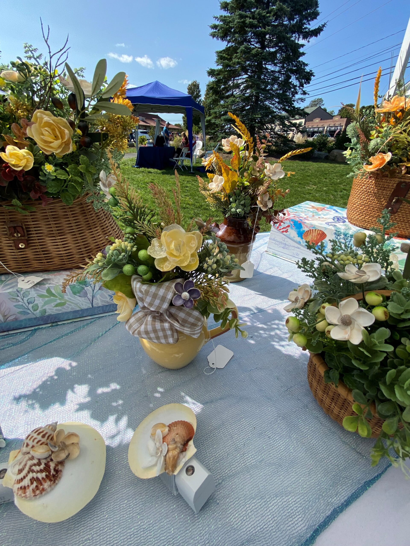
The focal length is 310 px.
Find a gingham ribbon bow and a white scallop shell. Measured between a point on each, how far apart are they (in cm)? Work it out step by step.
Gingham ribbon bow: at (161, 313), depth ≈ 38.7 cm
White scallop shell: at (145, 434), depth ≈ 35.4 cm
Gap across the image ≈ 13.6 cm
Depth gap = 38.7 − 35.4 = 3.3 cm
Total distance = √(gap across the image² + depth gap²) = √(13.6² + 3.3²) = 14.0 cm
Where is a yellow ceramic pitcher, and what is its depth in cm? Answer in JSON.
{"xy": [182, 346], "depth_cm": 42.8}
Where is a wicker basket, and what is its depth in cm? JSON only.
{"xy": [335, 395], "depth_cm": 37.7}
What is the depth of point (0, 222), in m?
0.50
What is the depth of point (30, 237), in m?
0.53
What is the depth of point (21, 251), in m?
0.54
